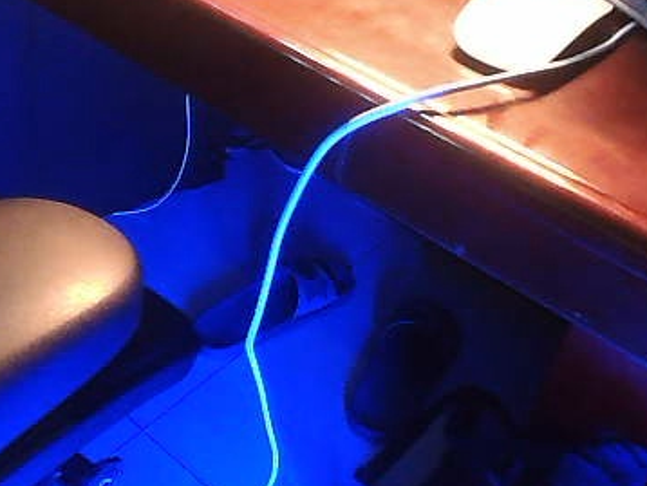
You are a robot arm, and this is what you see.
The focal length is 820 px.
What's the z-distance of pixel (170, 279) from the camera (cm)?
134.4 cm

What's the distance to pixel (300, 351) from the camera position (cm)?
127.5 cm

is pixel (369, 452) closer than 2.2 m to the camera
Yes

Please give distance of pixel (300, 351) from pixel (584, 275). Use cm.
94.6 cm

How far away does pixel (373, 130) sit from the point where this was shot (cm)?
39.5 cm

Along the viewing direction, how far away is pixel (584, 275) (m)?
0.353 m

